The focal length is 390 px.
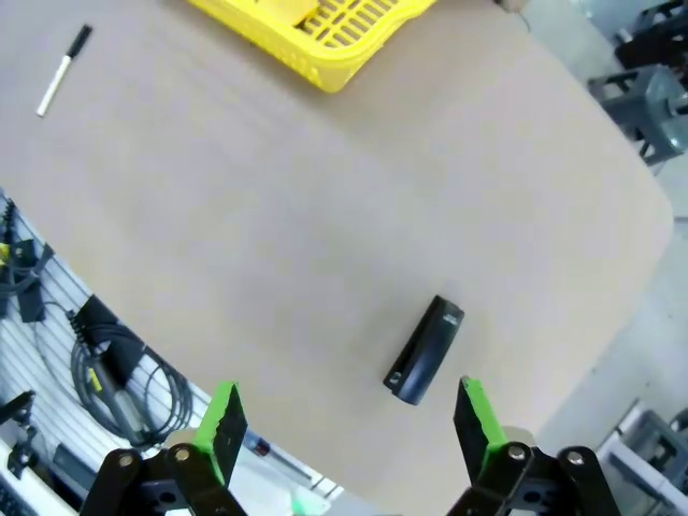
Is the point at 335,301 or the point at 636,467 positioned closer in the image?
the point at 335,301

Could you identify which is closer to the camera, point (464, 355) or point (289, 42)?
point (289, 42)

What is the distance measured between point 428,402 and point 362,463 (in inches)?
4.54

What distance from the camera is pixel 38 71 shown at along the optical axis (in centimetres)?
37.5

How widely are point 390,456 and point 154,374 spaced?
398 mm

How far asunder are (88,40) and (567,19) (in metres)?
1.781

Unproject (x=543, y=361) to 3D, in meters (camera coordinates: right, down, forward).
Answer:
(0.253, 0.119, 0.440)

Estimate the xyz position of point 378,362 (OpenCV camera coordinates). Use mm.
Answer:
(40, 108, 433)

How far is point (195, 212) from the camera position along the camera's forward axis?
1.339 feet

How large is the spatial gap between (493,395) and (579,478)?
15.72 inches

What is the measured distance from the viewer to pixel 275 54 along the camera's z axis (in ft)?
1.201

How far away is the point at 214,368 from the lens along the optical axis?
1.407 ft

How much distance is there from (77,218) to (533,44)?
60.9cm

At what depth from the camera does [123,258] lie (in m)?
0.412

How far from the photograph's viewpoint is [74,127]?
1.278 ft

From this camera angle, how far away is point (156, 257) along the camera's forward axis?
16.25 inches

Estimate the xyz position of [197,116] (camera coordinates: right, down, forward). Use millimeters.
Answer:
(-165, -170, 395)

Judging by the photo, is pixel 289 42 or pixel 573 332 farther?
pixel 573 332

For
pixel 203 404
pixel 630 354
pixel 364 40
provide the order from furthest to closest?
pixel 630 354 > pixel 203 404 > pixel 364 40

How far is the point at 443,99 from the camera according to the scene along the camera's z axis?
39.9cm

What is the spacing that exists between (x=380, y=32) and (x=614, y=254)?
1.376ft

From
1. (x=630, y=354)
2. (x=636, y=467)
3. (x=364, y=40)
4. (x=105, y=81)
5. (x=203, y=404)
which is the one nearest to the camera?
(x=364, y=40)

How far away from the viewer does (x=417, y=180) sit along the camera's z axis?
410mm
